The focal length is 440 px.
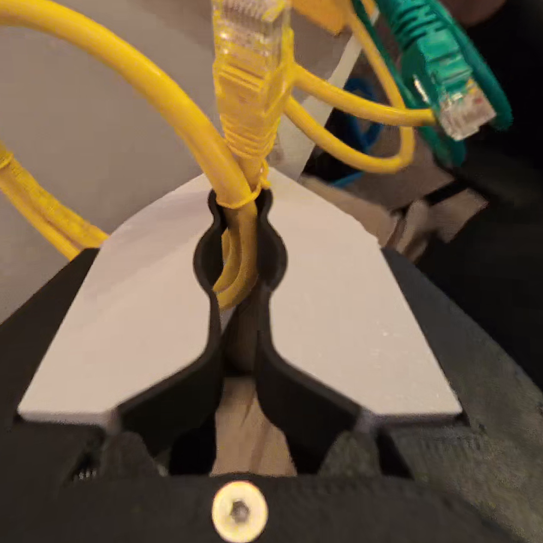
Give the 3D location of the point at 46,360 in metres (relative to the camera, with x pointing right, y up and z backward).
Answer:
(-0.036, -0.013, -0.071)

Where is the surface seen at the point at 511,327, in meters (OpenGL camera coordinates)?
(0.158, -0.033, -0.315)

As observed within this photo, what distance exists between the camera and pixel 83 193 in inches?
13.22

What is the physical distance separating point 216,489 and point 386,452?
0.080 ft

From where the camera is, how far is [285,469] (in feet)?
1.128

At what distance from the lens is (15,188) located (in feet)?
0.498

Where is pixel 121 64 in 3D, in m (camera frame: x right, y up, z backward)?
(-0.031, 0.043, -0.083)

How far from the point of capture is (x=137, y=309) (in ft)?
0.261

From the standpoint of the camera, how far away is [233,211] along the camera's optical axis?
109mm

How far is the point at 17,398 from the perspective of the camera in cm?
6.6

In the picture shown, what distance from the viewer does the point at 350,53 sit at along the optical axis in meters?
0.499

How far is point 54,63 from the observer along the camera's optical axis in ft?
1.157

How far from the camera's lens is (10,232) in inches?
12.17
